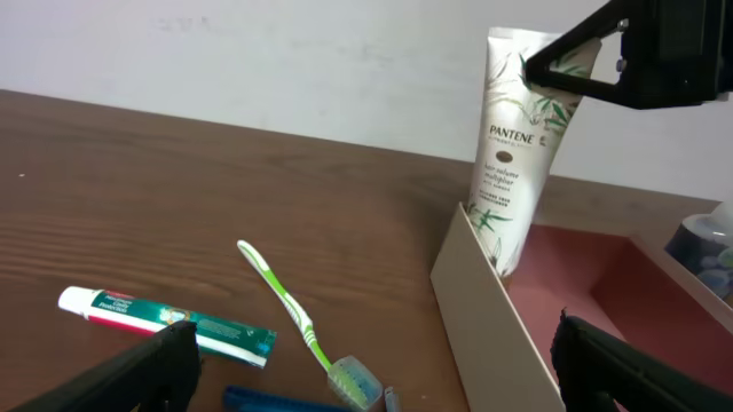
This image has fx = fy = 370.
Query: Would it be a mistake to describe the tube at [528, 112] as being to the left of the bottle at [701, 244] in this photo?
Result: no
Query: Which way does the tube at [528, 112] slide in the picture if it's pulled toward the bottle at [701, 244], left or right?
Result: right
